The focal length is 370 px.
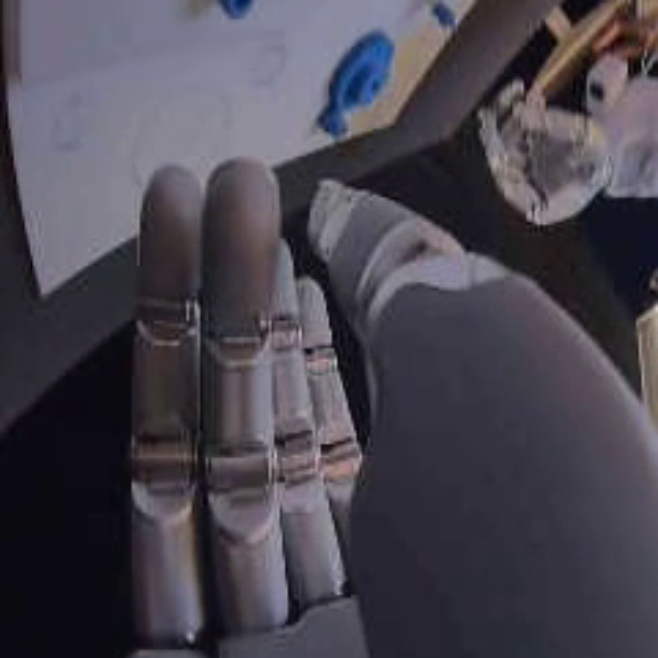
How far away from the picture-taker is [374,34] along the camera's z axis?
9.91 inches

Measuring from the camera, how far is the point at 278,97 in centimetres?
23.7

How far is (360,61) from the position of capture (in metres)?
0.254

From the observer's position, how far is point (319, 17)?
198 mm

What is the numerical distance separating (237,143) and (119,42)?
0.409 ft

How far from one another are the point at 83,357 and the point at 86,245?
0.110 meters

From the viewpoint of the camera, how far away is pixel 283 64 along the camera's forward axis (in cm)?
21.2

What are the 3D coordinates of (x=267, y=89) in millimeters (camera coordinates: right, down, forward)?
(-43, -122, 222)

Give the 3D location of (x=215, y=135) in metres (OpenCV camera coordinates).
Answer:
(-0.073, -0.096, 0.218)

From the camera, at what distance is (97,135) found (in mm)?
147

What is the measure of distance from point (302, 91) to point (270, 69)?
0.049 metres

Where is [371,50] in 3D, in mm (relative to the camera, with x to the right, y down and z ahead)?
(25, -169, 252)

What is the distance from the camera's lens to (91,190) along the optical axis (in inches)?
6.53

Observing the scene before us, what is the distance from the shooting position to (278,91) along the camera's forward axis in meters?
0.232

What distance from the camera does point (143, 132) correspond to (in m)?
0.170
